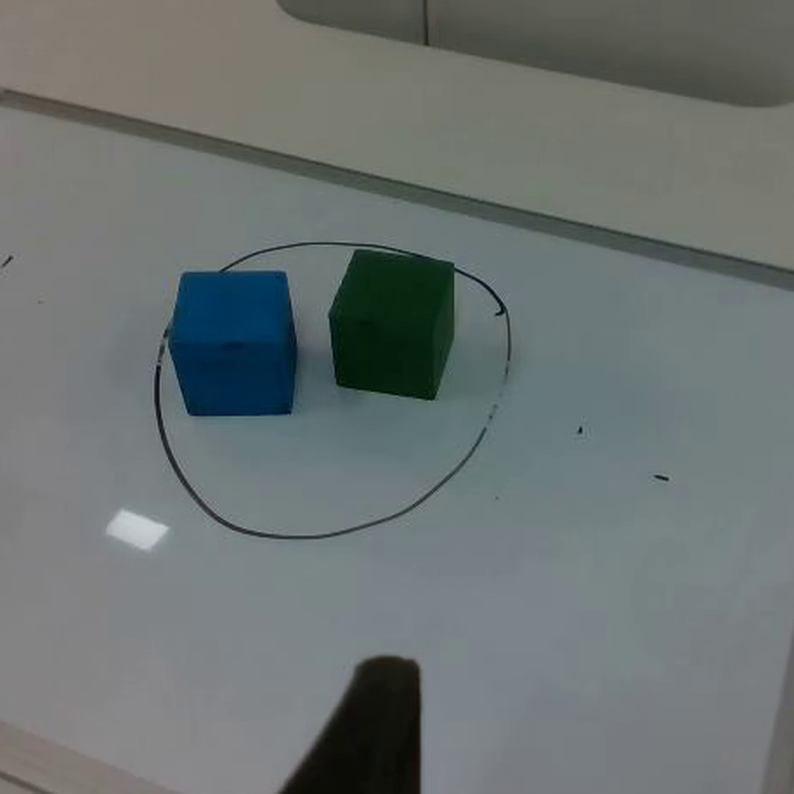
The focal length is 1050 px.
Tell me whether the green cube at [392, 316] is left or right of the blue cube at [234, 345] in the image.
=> right
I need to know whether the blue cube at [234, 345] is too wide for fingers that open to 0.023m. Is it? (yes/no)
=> yes
